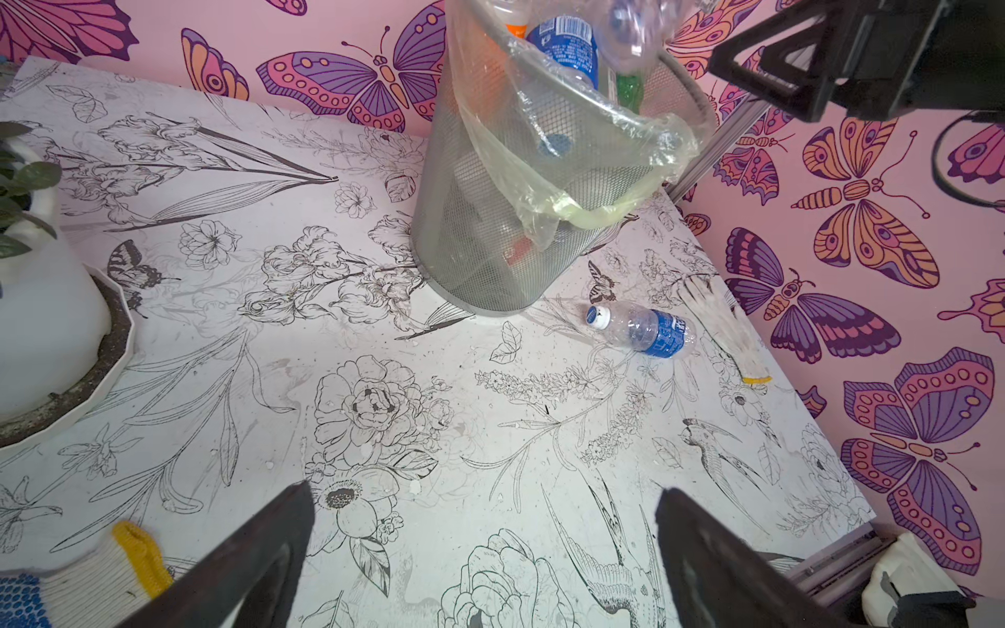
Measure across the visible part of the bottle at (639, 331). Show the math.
True size ≈ 5.9 cm
Edge pixels: (635, 349), (646, 308)
Apparent size = sqrt((646 - 635)^2 + (349 - 308)^2) = 42 px
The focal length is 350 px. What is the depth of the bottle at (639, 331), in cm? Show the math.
Depth = focal length * true size / apparent size = 350 * 5.9 / 42 = 49.2 cm
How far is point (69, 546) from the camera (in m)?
0.242
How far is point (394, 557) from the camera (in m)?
0.305
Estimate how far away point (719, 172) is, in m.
0.815
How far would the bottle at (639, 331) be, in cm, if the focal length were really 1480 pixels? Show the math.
Depth = focal length * true size / apparent size = 1480 * 5.9 / 42 = 207.9 cm
